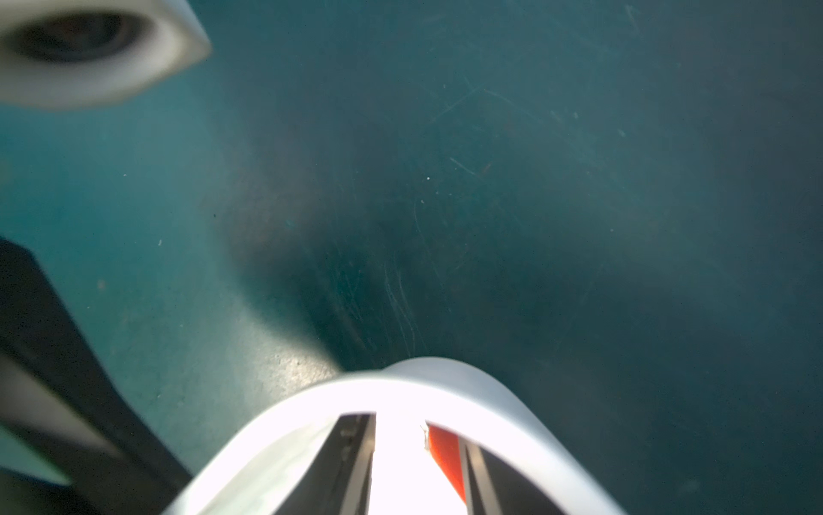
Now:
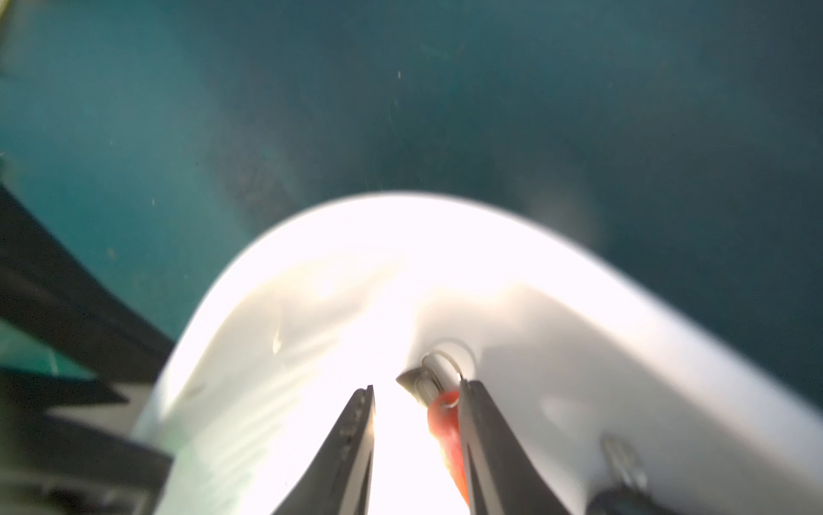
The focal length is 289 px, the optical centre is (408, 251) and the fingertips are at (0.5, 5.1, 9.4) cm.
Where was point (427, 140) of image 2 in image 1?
[447, 242]
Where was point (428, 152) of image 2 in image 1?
[447, 253]
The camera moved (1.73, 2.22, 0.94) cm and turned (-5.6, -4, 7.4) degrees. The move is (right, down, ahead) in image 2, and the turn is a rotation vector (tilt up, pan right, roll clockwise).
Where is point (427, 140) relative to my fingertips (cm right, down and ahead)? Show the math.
Same point in image 1: (447, 242)
Lens distortion: small, but non-square pixels can throw off triangulation
Depth by eye ~ 11.1 cm
Right of the camera ~ 0.7 cm
Down from the camera ~ -4.0 cm
Offset = (right, down, depth) - fingertips = (0.7, -4.0, 11.1) - (0.5, 5.1, 9.4) = (0.2, -9.1, 1.7) cm
If I closed now, would that point be between the fingertips? no
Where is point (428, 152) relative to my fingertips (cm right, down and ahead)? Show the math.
Same point in image 1: (447, 253)
Lens distortion: small, but non-square pixels can throw off triangulation
Depth by eye ~ 11.0 cm
Right of the camera ~ 0.8 cm
Down from the camera ~ -3.5 cm
Offset = (right, down, depth) - fingertips = (0.8, -3.5, 11.0) - (0.5, 5.1, 9.4) = (0.3, -8.6, 1.6) cm
If I closed now, would that point be between the fingertips? no
